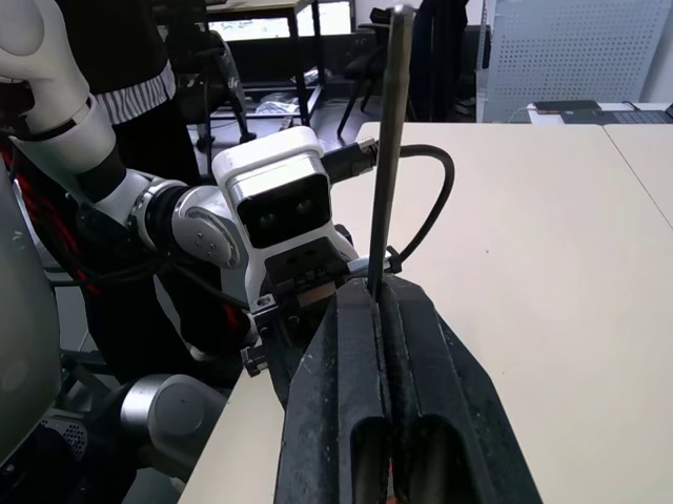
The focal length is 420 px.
Of point [182, 428] and point [73, 174], the one sitting further away is point [182, 428].
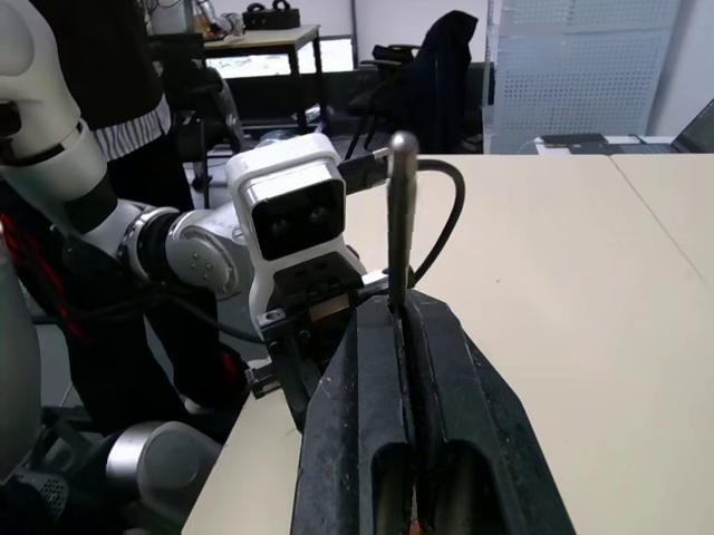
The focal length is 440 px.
Of point [28, 42] and point [296, 320], the one sitting further away is point [28, 42].
